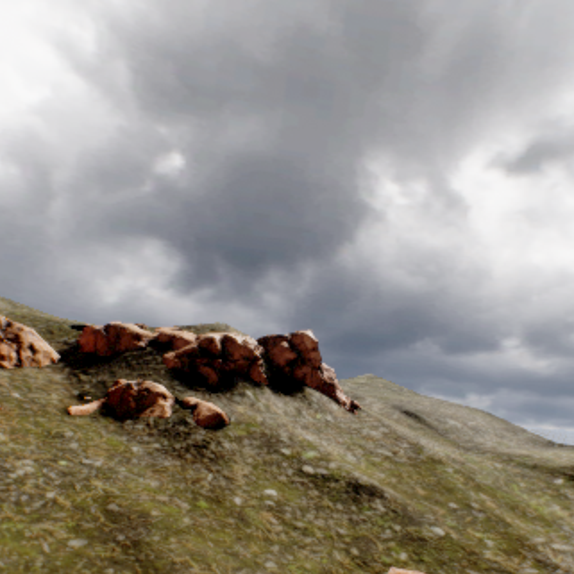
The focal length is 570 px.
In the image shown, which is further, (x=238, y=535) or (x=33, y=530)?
(x=238, y=535)

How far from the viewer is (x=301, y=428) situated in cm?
5976

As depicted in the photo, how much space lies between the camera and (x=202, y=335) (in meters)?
66.9

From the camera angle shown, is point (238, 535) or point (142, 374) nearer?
point (238, 535)

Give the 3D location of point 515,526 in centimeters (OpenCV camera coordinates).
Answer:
(2127, 2246, 4850)

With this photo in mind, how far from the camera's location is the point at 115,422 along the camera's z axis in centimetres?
5293

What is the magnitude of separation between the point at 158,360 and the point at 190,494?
2369cm

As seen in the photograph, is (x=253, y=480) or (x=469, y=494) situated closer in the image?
(x=253, y=480)

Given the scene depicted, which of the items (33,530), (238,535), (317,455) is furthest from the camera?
(317,455)

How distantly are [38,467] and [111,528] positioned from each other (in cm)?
919

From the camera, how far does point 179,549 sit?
115ft

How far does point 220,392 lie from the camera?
60747 millimetres

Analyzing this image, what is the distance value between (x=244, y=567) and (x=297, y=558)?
4852mm

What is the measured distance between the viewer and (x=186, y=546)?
1399 inches

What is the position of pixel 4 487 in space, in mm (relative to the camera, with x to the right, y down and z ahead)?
(-19040, 13961, 38553)

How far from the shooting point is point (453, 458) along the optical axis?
6404cm

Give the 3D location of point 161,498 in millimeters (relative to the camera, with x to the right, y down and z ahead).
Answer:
(-9295, 16104, 41431)

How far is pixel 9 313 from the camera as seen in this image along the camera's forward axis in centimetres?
8165

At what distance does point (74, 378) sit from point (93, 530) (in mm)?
28245

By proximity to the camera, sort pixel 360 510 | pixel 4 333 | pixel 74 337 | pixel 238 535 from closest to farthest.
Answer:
pixel 238 535, pixel 360 510, pixel 4 333, pixel 74 337

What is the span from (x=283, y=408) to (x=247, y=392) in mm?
4530

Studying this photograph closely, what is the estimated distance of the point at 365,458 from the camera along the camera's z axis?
5706 centimetres

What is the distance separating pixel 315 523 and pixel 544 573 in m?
19.0
